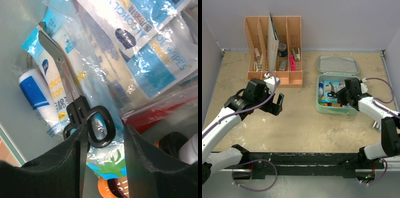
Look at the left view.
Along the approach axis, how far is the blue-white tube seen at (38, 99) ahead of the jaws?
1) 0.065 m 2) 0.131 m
1)
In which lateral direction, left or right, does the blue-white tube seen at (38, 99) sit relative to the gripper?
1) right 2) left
2)
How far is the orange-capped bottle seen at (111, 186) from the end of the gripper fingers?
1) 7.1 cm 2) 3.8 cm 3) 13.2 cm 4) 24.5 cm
1)
